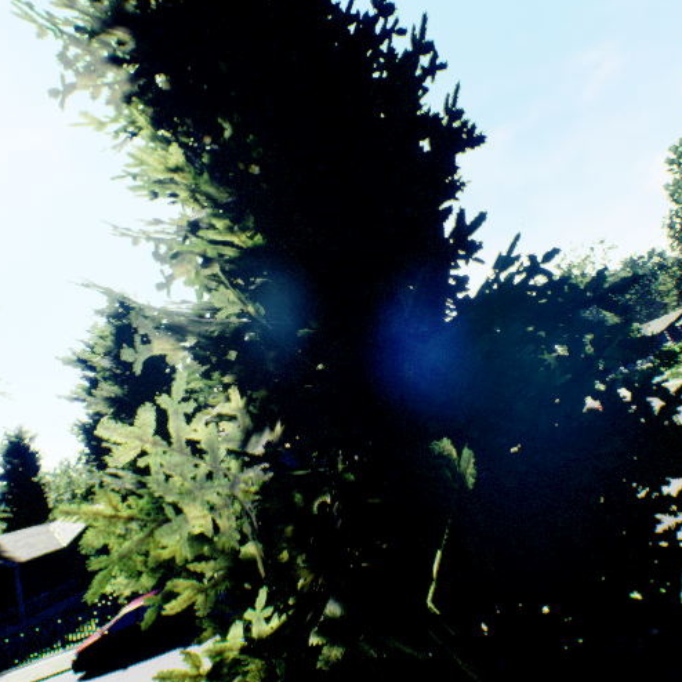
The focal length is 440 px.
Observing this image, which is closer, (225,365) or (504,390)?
(504,390)

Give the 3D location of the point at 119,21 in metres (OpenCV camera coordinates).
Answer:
(-2.76, -3.97, 5.34)

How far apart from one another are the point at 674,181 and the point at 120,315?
105 ft

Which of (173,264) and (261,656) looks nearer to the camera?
(261,656)

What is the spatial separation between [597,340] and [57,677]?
22.9 m

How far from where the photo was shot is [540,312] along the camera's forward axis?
16.8ft

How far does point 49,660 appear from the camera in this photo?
1981 centimetres

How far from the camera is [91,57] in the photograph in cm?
608

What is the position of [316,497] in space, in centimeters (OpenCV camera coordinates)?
(-26, 163, 468)

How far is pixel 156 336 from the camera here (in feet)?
17.9

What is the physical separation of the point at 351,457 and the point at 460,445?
3.50ft

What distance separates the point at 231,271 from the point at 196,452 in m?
19.2

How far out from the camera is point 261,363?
4.92 meters

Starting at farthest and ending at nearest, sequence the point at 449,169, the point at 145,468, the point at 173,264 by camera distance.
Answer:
the point at 145,468 → the point at 173,264 → the point at 449,169

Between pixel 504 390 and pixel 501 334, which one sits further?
pixel 501 334

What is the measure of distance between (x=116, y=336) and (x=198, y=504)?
2159 centimetres

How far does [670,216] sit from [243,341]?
42.7 meters

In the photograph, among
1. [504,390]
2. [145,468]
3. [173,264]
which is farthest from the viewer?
[145,468]

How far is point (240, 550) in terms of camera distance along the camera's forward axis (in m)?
4.39

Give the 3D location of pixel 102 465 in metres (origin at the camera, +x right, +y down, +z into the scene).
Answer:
(-23.86, 12.43, 44.48)

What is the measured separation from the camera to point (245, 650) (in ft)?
11.0

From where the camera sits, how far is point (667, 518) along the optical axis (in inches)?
455

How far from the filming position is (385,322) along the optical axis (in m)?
4.22
